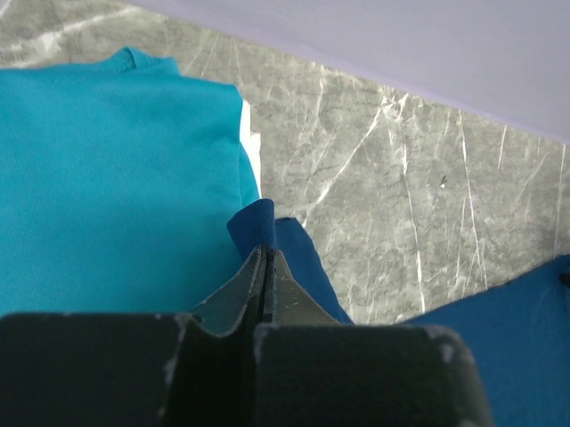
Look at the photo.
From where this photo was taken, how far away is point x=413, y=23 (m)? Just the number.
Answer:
0.271
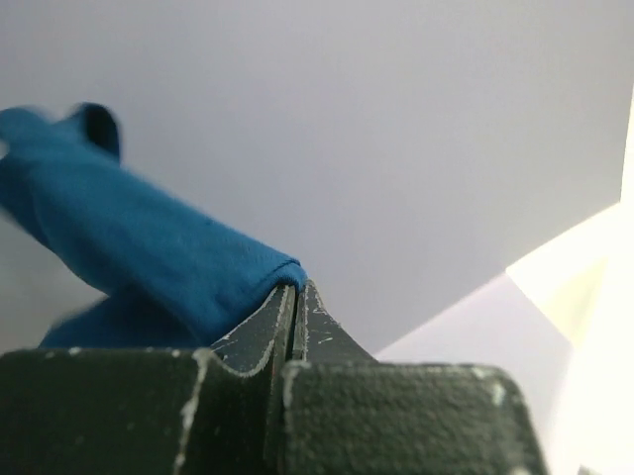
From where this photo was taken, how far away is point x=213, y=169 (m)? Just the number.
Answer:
0.587
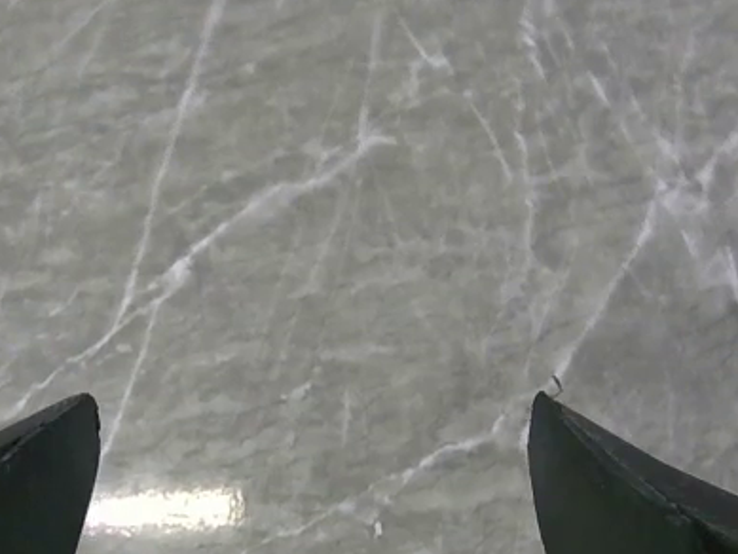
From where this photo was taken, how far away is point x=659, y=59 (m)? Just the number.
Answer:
0.469
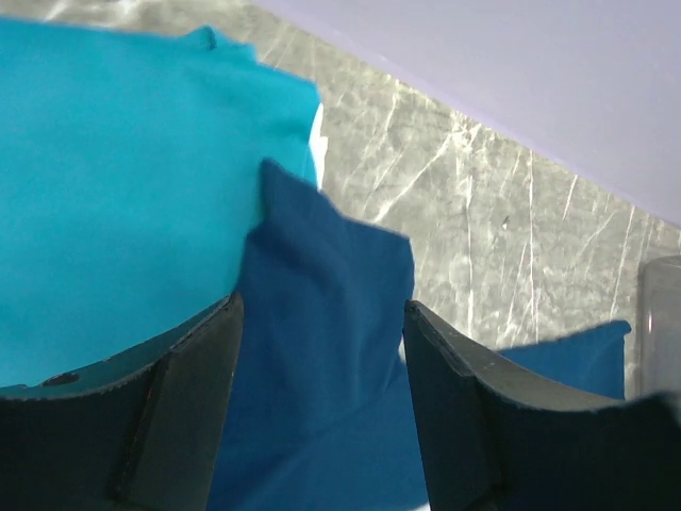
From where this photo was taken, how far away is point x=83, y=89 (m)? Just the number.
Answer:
0.199
